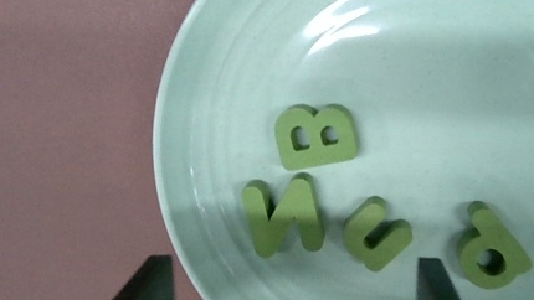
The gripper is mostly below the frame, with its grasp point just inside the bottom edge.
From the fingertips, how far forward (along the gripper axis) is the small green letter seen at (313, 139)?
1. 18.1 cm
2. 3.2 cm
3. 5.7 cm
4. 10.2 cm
2. 3.2 cm
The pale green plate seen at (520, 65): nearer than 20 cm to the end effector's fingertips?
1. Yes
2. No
1. Yes
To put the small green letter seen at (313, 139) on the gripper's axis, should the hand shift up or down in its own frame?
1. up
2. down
1. up
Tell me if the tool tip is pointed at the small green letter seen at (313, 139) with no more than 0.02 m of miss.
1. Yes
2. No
2. No
